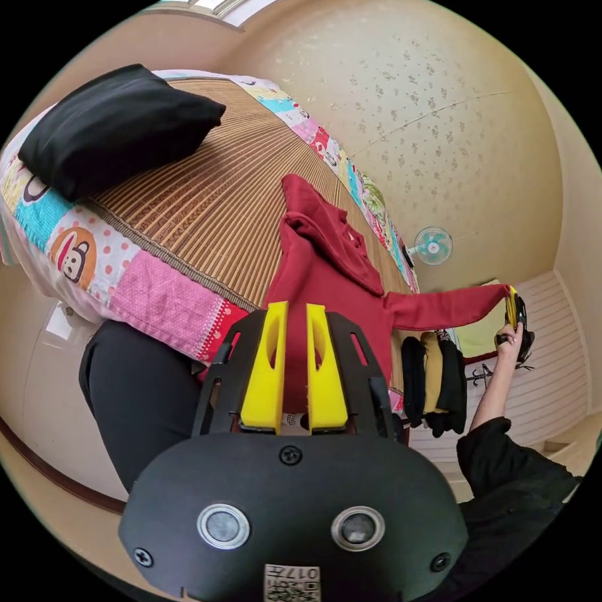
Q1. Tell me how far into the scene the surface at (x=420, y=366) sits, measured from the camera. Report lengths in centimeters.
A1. 70.2 cm

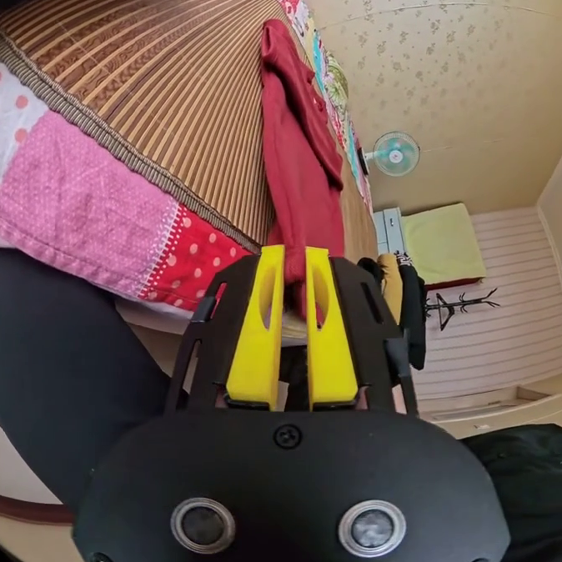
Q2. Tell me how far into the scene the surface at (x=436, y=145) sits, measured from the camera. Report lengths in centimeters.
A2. 181.7 cm

